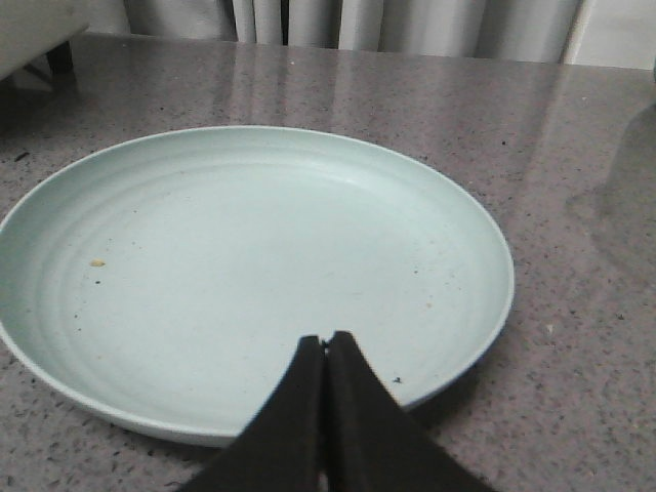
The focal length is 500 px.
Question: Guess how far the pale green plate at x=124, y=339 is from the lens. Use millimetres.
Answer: Approx. 182 mm

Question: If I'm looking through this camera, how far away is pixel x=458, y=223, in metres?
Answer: Approx. 0.245 m

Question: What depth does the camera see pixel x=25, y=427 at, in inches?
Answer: Approx. 6.0 in

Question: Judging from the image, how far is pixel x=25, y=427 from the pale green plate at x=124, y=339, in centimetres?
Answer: Approx. 4.0 cm

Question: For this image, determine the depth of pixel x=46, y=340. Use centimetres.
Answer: Approx. 17.4 cm

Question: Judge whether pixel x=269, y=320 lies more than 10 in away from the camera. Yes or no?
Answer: No

